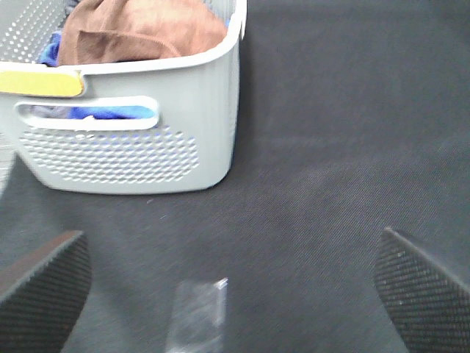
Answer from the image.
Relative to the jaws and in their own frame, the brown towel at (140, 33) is 11.1cm to the left, 5.9cm up and 38.2cm forward.
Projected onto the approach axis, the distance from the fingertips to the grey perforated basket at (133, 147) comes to 22.5cm.
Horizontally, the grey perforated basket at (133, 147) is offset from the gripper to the left.
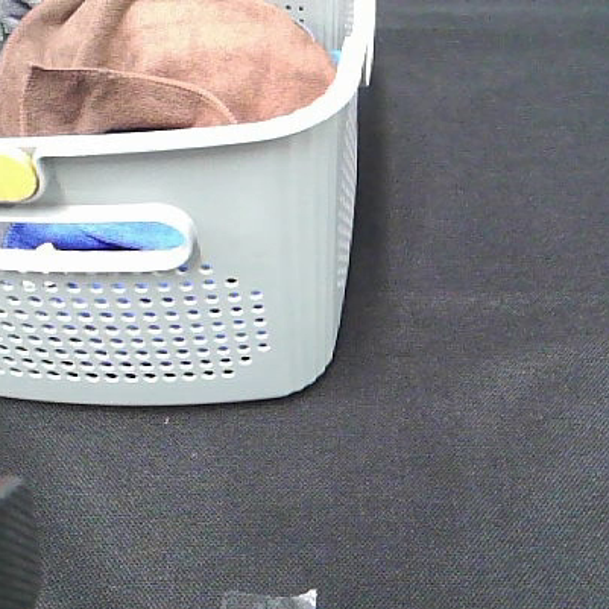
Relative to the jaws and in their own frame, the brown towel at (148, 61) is 10.8cm to the left, 6.3cm up and 38.9cm forward.
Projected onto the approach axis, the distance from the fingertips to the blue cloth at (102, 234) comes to 27.5cm.
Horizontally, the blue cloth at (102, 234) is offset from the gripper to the left.
